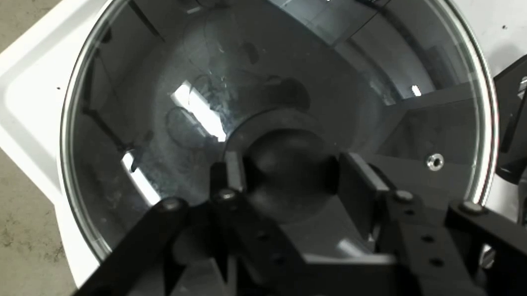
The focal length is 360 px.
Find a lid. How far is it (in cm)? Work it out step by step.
Pixel: (309, 50)
Endpoints: (64, 108), (490, 103)
Span in the image = sqrt((490 - 64)^2 + (108 - 103)^2) = 426 px
Physical span ≈ 24.3 cm
Distance from the camera = focal length * physical span / span in the image = 360 * 24.3 / 426 = 20.5 cm
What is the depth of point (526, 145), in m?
0.300
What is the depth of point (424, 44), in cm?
21.2
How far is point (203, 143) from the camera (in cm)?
21.1
